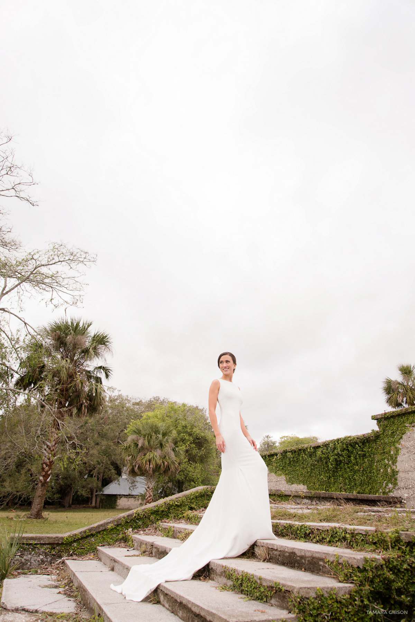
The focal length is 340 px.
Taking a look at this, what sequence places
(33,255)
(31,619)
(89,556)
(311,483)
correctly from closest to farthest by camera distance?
(31,619)
(89,556)
(33,255)
(311,483)

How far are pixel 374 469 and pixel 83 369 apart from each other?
1334cm

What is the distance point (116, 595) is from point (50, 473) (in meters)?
14.0

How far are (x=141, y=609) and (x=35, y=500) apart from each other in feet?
52.1

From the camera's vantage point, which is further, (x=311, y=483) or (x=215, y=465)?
(x=215, y=465)

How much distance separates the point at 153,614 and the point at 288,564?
1156 millimetres

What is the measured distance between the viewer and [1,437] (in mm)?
19531

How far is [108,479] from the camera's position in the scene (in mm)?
41344

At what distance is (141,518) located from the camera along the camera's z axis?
640 cm

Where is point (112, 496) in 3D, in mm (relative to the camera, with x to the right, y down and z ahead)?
(-11150, 21832, 39812)

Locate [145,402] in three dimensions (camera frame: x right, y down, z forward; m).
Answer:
(-7.53, 11.20, 41.19)

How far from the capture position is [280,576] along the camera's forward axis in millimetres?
2430

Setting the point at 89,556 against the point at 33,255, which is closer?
the point at 89,556

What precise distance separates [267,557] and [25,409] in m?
8.51

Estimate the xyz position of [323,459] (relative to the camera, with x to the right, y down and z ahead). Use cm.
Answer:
(389, 499, 1137)

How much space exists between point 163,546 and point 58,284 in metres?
8.21

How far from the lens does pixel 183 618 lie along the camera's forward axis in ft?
8.26

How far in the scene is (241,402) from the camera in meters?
4.46

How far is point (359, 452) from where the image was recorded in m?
10.0

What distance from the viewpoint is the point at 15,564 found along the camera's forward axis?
5.32m

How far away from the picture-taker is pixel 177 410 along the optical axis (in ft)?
106

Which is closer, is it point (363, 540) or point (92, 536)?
point (363, 540)

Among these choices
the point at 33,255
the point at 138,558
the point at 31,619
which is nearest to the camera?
the point at 31,619
